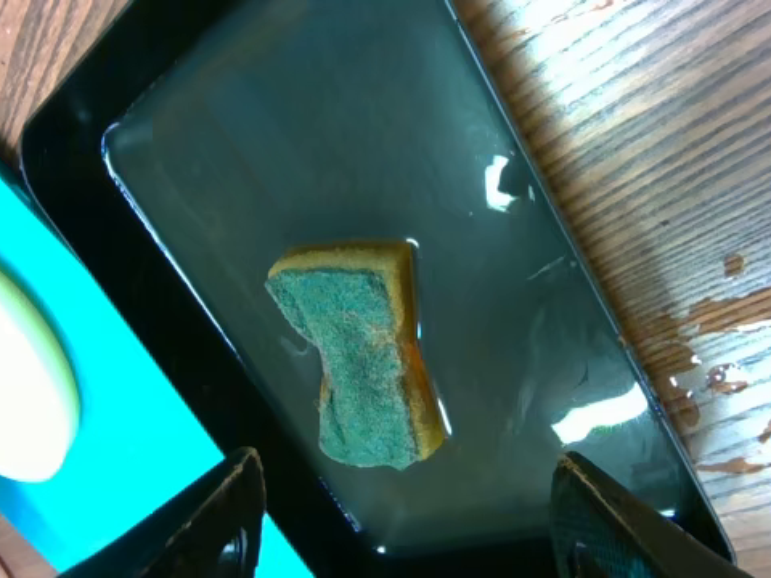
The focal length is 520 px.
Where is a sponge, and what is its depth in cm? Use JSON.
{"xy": [339, 286], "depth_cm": 19.7}
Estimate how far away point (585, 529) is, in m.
0.077
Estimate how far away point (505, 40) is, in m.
0.169
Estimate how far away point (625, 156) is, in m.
0.170
